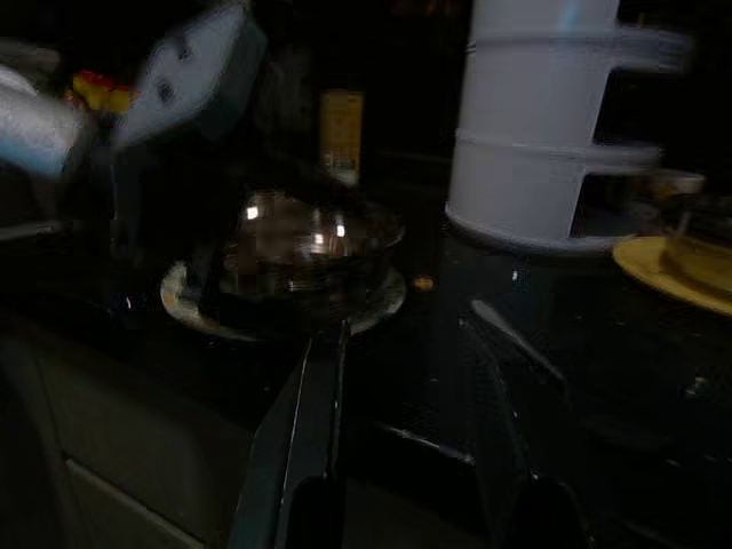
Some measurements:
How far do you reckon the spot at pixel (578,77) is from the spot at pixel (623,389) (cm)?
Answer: They're about 31.1 centimeters apart.
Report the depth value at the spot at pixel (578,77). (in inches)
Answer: It's about 17.5 inches away.
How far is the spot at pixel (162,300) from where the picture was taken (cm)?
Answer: 33.2 centimeters, roughly.
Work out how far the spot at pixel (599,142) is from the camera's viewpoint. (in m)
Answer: Maybe 0.478 meters.
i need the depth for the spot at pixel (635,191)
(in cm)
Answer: I'd estimate 60.1 centimeters.
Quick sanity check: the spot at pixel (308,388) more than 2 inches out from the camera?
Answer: yes
